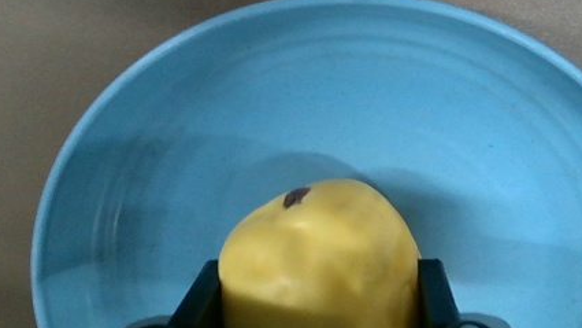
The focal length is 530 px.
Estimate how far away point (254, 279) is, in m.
0.13
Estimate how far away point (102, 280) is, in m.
0.17
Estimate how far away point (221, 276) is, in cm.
14.0
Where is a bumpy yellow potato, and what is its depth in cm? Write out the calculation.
Location: (318, 269)
Opposite edges: (224, 306), (415, 297)
Apparent size = √((415 - 224)² + (306 - 297)²) = 191 px
True size ≈ 5.0 cm
Depth = focal length × true size / apparent size = 530 × 5.0 / 191 = 13.9 cm
